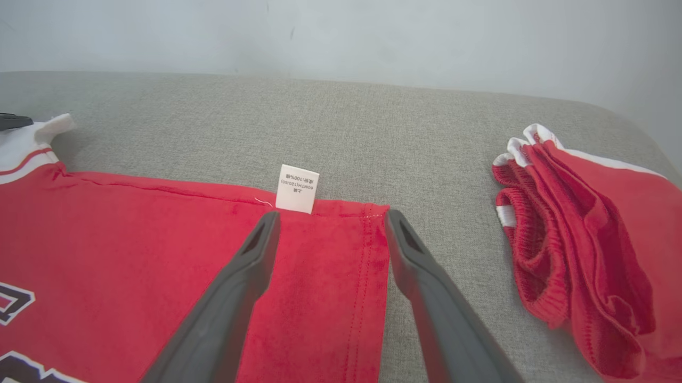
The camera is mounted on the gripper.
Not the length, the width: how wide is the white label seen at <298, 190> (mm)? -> 26 mm
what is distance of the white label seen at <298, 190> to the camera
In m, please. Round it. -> 0.18 m
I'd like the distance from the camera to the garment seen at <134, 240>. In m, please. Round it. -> 0.18 m
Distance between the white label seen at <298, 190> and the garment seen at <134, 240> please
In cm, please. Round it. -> 12 cm
